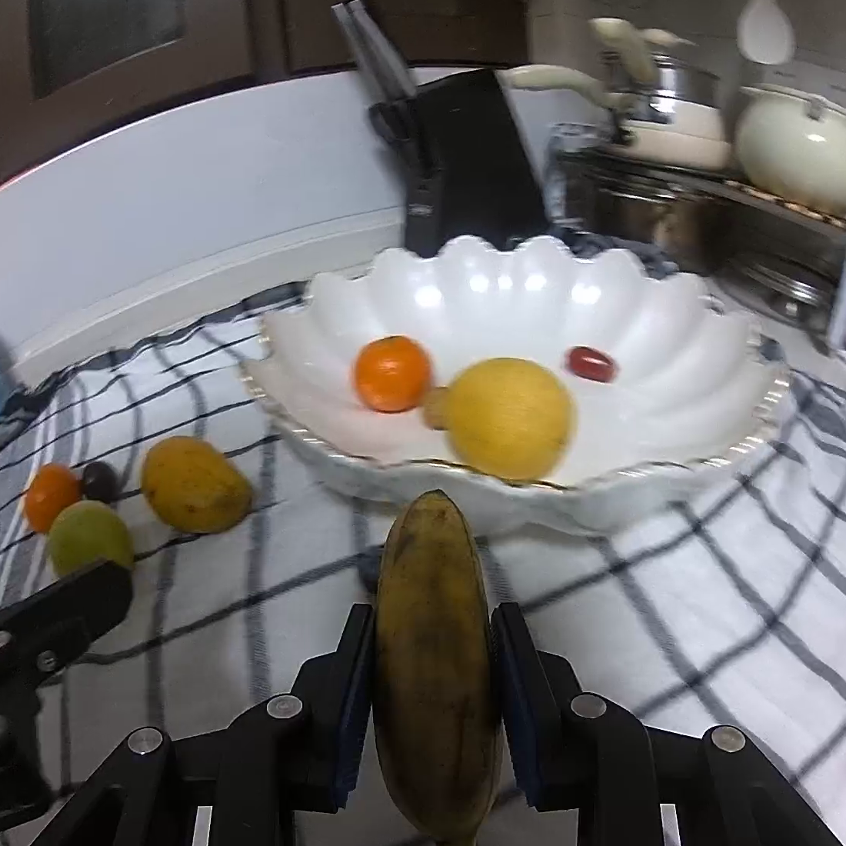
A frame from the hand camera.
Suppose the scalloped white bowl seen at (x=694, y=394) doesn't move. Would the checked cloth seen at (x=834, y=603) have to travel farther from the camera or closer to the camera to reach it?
farther
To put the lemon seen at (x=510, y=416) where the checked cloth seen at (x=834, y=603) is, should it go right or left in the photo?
right
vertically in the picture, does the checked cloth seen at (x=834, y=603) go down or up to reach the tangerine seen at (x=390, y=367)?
up
